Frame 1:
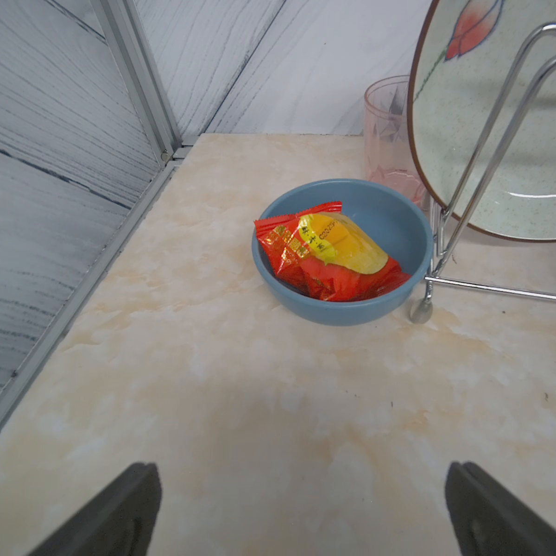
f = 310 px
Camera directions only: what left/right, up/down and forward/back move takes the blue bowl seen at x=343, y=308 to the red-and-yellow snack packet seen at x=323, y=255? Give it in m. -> left 0.009, up 0.030, forward 0.022
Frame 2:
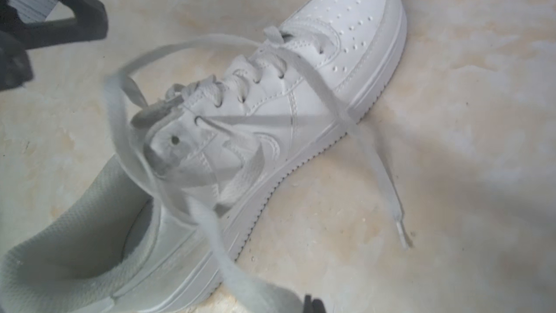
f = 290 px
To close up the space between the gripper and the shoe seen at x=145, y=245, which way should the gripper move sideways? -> left
